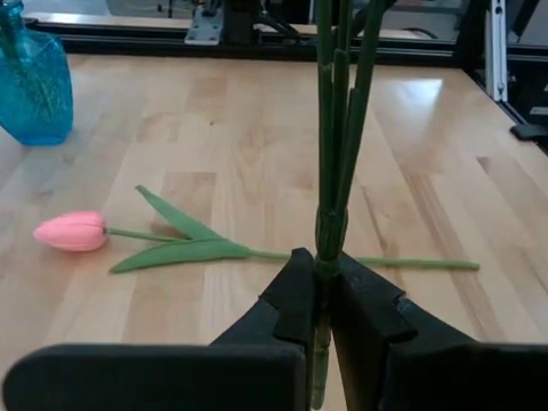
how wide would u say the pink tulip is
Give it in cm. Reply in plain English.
A gripper closing on the pink tulip needs an opening of about 2.8 centimeters.

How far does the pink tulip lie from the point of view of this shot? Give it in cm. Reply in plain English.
In this image, the depth of the pink tulip is roughly 26.5 centimeters.

